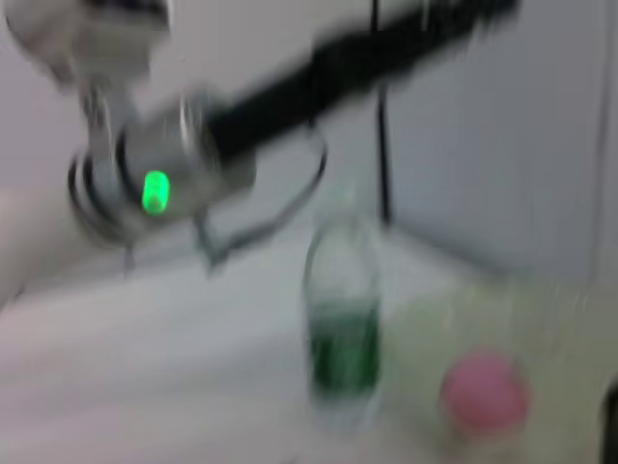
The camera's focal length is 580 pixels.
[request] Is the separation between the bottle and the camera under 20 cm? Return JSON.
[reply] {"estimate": false}
